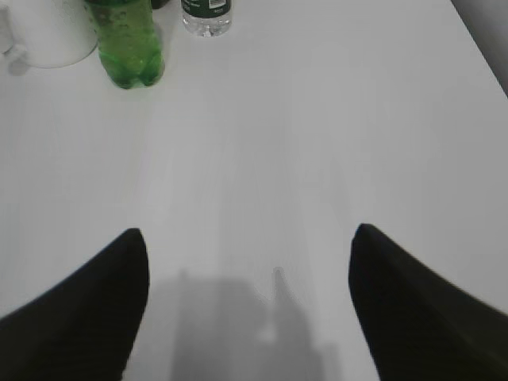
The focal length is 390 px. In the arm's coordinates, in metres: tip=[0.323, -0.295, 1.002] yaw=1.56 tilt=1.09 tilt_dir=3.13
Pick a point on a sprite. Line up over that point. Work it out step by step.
Sprite: pixel (125, 44)
Spot straight below the gripper: (247, 373)
Gap right in the picture ≈ -0.107 m
Gap up in the picture ≈ 0.255 m
Picture right, in the arm's axes = (cos(yaw), sin(yaw)) = (cos(1.56), sin(1.56)) = (0.011, 1.000)
Picture up, in the arm's axes = (-sin(yaw), cos(yaw)) = (-1.000, 0.011)
Move = gap right × picture right + gap up × picture up = -0.107 × (0.011, 1.000) + 0.255 × (-1.000, 0.011) = (-0.256, -0.104) m
Target = tip + move = (0.323, -0.295) + (-0.256, -0.104) = (0.067, -0.399) m
Length of the move = √((-0.256)² + (-0.104)²) = 0.276 m
Lined up already (within 0.02 m)? 0.276 ≥ 0.02, so no
